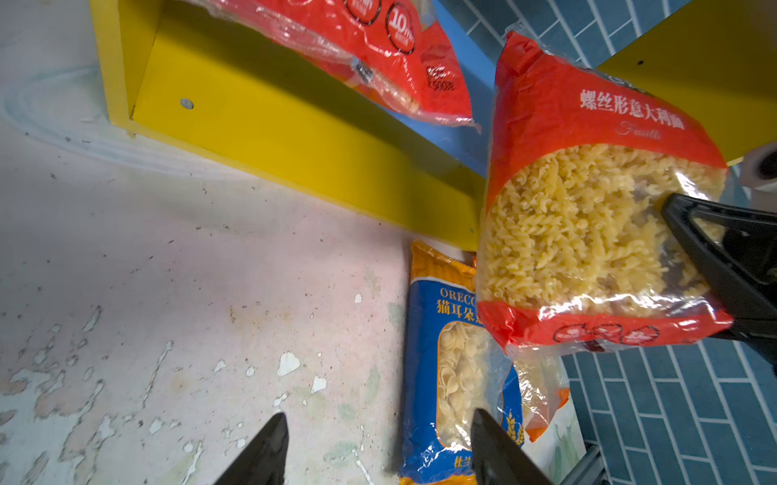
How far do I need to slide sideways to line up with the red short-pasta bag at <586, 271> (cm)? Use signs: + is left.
-13.2

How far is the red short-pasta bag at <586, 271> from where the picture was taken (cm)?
16.9

